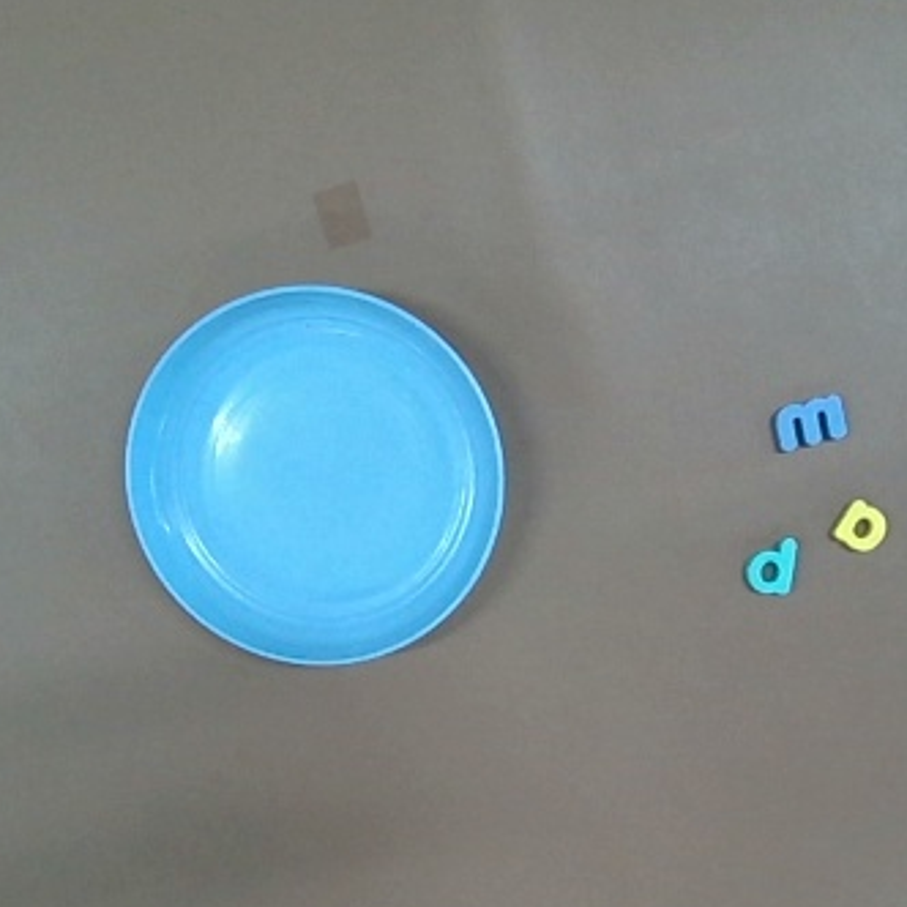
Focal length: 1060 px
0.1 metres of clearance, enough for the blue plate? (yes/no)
No
